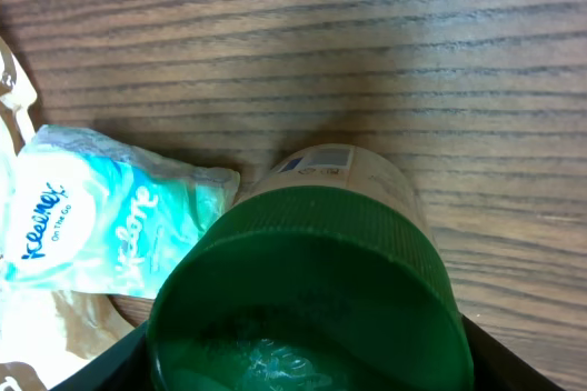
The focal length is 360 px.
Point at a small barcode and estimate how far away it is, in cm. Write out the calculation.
Location: (328, 157)
Opposite edges: (311, 157), (348, 157)
Size in pixels = 348 − 311 = 37 px
Actual size ≈ 1.2 cm
Distance from the camera = focal length × actual size / size in pixels = 360 × 1.2 / 37 = 11.7 cm
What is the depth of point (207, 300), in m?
0.067
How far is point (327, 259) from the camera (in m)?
0.063
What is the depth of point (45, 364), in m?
0.151
